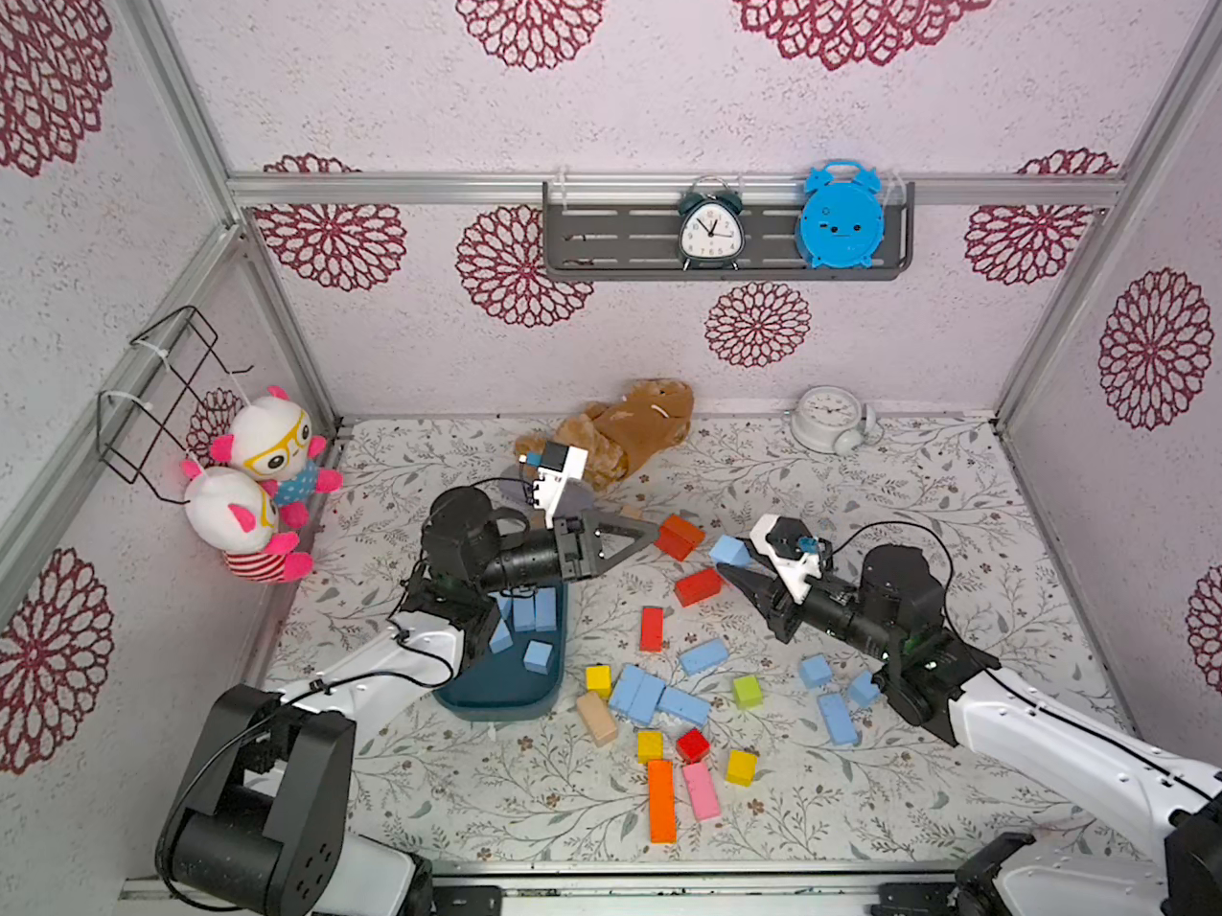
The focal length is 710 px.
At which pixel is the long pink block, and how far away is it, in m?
(703, 790), 0.845 m
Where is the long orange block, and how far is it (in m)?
(661, 773), 0.858 m
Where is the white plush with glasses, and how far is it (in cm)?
(271, 439), 94.8 cm
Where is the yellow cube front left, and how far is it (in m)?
(650, 746), 0.857 m
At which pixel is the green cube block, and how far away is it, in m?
(749, 693), 0.902 m
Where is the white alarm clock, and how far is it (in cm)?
(829, 418), 119.6 cm
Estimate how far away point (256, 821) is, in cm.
44.8
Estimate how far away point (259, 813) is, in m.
0.456
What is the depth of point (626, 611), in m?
1.002
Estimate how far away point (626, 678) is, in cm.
92.9
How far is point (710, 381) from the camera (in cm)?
123.6
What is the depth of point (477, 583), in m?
0.665
